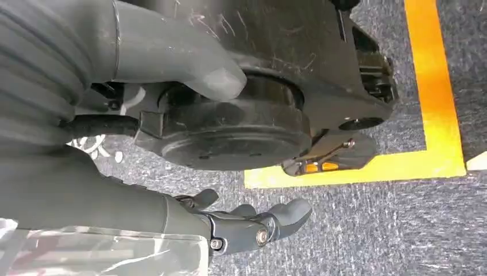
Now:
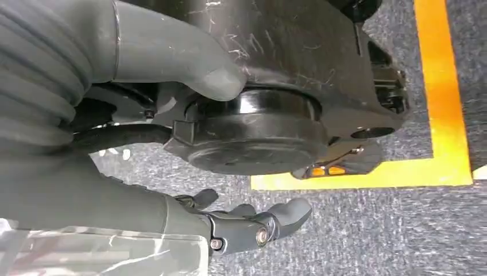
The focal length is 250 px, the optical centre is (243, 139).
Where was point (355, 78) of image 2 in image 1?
[338, 63]
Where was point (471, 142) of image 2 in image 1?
[464, 133]
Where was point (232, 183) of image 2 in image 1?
[225, 182]
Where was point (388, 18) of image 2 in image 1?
[377, 9]
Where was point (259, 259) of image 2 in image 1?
[254, 258]
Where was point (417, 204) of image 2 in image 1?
[411, 197]
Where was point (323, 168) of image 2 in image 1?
[316, 164]
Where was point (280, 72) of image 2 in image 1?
[254, 55]
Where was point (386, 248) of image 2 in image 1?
[381, 242]
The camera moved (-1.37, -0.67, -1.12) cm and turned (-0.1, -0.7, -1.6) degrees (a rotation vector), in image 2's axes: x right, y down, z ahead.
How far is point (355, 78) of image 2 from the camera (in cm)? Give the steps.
Match in image 1: (338, 63)
Lens distortion: small
Without the rotation = (338, 63) rotated by (0.1, 0.7, 1.6) degrees = (344, 65)
Parallax in y = 65 - 78 = -13 px
Pixels from centre = 65 - 139 = -74 px
Depth = (focal length × move down - pixels from centre × move ahead) / parallax = (250 × (-0.67) - (-74) × (-1.12)) / (-13) = (-167.5 - 82.88) / (-13) = -250.38 / (-13) = 19.3 cm
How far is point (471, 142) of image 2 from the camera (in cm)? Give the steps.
Match in image 1: (464, 133)
Lens distortion: small
Without the rotation = (464, 133) rotated by (0.1, 0.7, 1.6) degrees = (470, 139)
Parallax in y = 139 - 142 = -3 px, too small to triangulate
Estimated depth ≈ 42.3 cm
